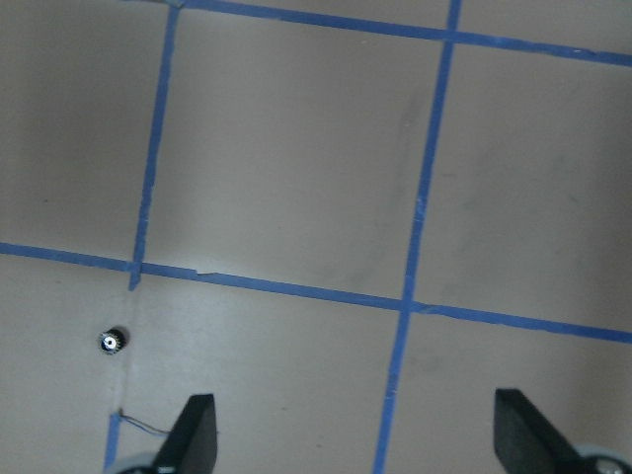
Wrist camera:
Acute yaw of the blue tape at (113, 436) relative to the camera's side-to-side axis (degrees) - 81 deg
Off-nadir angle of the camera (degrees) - 3 deg
